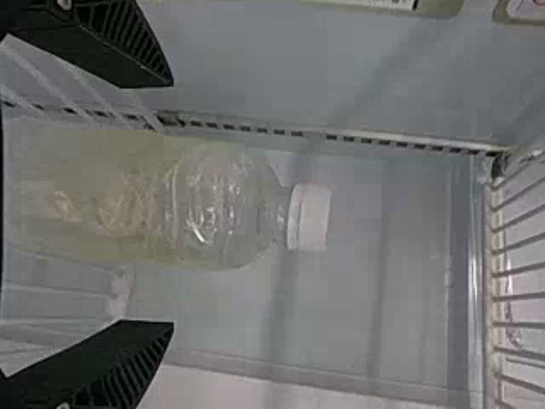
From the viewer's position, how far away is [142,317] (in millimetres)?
304

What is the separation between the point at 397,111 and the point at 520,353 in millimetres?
173

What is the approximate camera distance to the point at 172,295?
307 millimetres

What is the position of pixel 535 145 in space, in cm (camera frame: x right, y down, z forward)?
(17.3, -3.9, 22.4)

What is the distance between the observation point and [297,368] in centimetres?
28.1

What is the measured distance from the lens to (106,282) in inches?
11.58

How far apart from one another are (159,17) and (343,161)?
17.8 cm

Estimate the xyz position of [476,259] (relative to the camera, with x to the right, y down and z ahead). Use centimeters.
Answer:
(16.3, 4.5, 28.0)

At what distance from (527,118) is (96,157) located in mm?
251

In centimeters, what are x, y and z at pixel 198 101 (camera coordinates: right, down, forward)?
(-5.5, -7.8, 28.5)

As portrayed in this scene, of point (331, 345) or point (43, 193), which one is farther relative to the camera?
point (331, 345)

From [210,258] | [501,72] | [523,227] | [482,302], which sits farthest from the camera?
[482,302]

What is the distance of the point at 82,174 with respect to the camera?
0.512ft

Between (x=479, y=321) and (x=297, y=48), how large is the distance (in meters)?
0.23

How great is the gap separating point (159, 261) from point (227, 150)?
0.183ft

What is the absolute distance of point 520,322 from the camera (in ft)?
0.70

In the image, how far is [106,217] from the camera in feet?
0.51

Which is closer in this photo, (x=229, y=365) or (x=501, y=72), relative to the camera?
(x=501, y=72)

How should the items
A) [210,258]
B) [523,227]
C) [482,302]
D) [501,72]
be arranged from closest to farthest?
[210,258], [501,72], [523,227], [482,302]

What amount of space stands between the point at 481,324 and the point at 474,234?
0.233ft

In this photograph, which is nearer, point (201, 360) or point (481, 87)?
point (481, 87)

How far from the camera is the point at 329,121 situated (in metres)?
0.28

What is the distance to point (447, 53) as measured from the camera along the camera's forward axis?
0.614 feet
